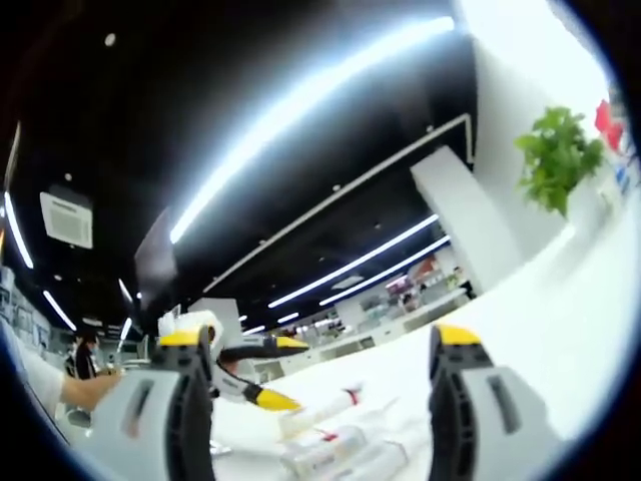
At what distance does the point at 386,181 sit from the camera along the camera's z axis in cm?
309.6

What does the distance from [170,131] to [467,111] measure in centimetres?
391.1

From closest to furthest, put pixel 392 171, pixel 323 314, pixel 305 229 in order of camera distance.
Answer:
pixel 392 171, pixel 305 229, pixel 323 314

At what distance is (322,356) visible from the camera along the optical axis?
2.500m

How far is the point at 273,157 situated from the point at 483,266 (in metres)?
2.852

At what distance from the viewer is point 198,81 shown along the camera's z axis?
119.5cm

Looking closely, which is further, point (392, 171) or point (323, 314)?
point (323, 314)

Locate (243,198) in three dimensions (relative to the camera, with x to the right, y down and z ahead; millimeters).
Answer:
(-1009, -518, 2636)

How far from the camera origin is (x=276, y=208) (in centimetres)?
299.7

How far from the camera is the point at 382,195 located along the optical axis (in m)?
3.354

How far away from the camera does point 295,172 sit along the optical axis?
256.4cm

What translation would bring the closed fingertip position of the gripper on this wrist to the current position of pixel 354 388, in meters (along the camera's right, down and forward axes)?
(0.047, 0.198, 0.154)

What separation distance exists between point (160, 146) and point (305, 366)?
318.7 cm

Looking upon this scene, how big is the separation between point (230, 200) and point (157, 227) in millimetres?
1864

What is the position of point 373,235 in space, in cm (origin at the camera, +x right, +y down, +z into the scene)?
(116.0, -3.6, 442.3)

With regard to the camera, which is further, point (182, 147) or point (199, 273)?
point (199, 273)

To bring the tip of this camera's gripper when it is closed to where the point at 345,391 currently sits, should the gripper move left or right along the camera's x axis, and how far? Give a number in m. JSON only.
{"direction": "right", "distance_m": 0.030}

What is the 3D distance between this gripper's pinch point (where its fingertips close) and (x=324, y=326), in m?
5.390

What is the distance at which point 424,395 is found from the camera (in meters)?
0.202

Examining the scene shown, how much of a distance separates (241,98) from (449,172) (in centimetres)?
274.5

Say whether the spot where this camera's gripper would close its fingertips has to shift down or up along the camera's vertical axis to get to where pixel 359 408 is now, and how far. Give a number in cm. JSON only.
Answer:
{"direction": "down", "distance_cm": 22.1}

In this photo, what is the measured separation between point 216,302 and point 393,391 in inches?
208.33

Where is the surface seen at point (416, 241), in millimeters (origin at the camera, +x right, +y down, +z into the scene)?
(2517, 87, 5037)

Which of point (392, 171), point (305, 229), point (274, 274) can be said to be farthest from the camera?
point (274, 274)

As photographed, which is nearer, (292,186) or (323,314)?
(292,186)

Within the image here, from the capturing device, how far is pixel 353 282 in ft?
17.363

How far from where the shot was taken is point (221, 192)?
2.427 metres
